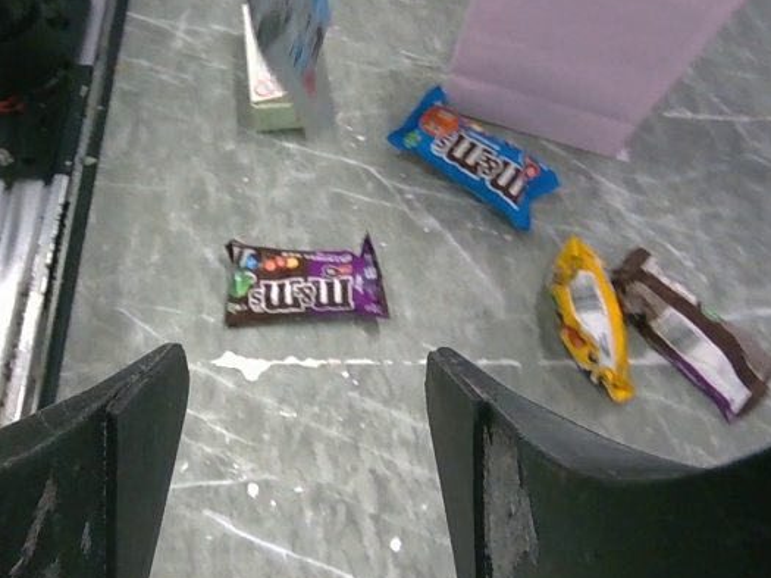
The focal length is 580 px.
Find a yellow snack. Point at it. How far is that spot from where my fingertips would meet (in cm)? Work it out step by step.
Where the fingertips would meet: pixel (316, 352), depth ≈ 14.9 cm
Yellow snack: pixel (592, 334), depth ≈ 37.8 cm
Forward = object depth - fingertip depth = 37.8 - 14.9 = 22.9 cm
Right of the fingertips ≈ 17.7 cm
Down from the fingertips ≈ 1.4 cm
Straight-line distance = √(forward² + right² + down²) = √(22.9² + 17.7² + 1.4²) = 29.0 cm
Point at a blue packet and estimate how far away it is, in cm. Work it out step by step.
Position in the image: (485, 165)
Edge pixels: (412, 113), (536, 198)
Span in pixels = √((536 - 412)² + (198 - 113)²) = 150 px
Actual span ≈ 11.9 cm
Distance = focal length · actual span / span in pixels = 580 · 11.9 / 150 = 46.0 cm
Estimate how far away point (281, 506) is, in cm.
36.2
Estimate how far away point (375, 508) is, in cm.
36.4
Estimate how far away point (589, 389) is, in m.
0.401
